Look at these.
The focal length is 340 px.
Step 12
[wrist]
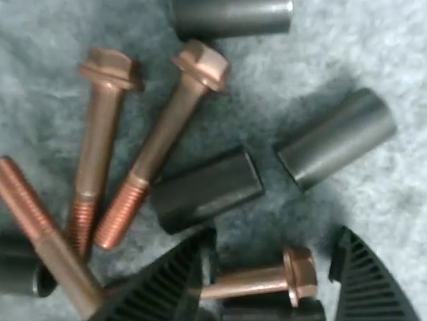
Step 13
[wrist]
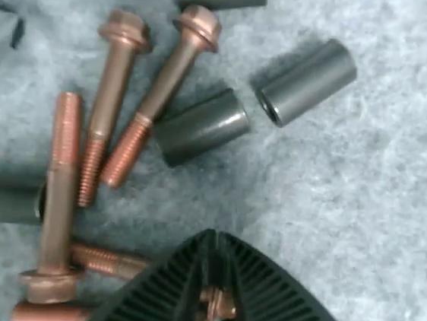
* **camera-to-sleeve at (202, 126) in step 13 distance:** 0.121 metres.
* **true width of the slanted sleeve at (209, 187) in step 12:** 0.015 metres.
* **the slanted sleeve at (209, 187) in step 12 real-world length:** 0.032 metres.
